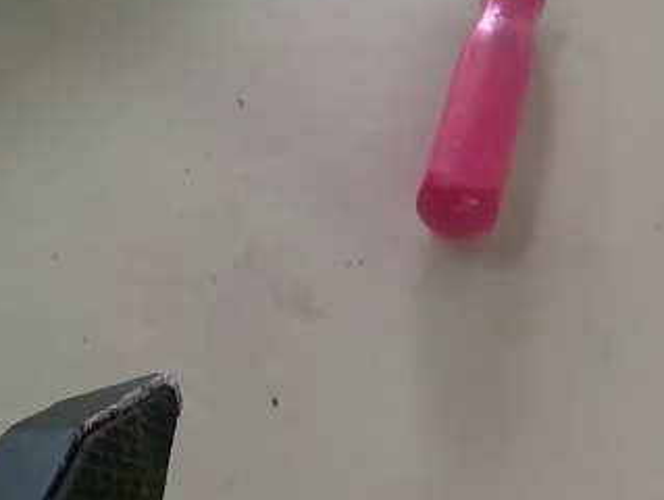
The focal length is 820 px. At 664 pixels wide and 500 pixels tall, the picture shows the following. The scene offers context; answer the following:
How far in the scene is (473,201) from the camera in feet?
0.647

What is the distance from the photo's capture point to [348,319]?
204 mm

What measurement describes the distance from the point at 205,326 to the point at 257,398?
0.078 ft

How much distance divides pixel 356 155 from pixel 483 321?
0.060 m

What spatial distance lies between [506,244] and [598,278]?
2.5 centimetres

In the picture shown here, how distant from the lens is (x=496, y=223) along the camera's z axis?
0.218 metres

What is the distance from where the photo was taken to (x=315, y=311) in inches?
8.09

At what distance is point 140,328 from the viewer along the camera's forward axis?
20.3 cm

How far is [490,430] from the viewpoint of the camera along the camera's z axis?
18.7 centimetres

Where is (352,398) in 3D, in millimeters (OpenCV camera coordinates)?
(5, 36, 193)

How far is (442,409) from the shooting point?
0.627ft

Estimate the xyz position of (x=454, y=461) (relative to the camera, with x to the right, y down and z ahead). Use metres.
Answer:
(0.029, 0.049, 0.183)

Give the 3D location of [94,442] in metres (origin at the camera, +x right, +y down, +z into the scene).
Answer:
(-0.021, 0.018, 0.074)

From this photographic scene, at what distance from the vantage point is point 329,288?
0.685 feet

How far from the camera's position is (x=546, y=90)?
241mm

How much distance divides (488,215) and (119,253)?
0.094 metres

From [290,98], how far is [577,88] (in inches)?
3.32

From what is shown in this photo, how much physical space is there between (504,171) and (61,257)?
114 millimetres
